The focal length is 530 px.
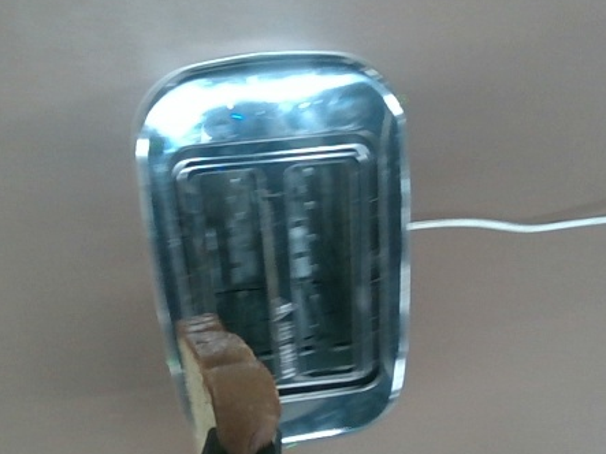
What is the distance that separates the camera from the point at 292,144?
293 millimetres

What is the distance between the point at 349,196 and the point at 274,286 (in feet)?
0.23

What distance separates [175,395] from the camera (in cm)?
53.4

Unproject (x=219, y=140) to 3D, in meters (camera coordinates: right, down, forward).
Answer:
(-0.045, -0.046, 0.288)

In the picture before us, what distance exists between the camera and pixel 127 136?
0.46 m

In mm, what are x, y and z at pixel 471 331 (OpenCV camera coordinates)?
(176, 110, 554)

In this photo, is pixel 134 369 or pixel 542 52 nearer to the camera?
pixel 542 52

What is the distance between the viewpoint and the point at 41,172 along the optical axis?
1.495ft

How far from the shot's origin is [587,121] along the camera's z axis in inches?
19.87

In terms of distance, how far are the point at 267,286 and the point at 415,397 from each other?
0.33 m

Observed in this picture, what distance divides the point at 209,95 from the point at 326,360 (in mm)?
182

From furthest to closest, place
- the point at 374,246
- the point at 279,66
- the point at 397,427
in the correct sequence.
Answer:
the point at 397,427 → the point at 374,246 → the point at 279,66

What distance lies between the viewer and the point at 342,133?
0.30 m

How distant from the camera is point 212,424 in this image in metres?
0.15

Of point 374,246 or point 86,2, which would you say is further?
point 86,2

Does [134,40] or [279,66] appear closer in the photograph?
[279,66]

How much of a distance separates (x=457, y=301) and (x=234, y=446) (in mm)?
440

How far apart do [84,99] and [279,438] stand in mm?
383

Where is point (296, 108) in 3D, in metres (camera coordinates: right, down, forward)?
(-0.004, -0.063, 0.289)

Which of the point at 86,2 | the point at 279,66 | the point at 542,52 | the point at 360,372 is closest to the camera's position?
the point at 279,66

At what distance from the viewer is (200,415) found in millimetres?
164

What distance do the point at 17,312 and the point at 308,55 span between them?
14.96 inches

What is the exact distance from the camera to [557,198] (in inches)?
20.58
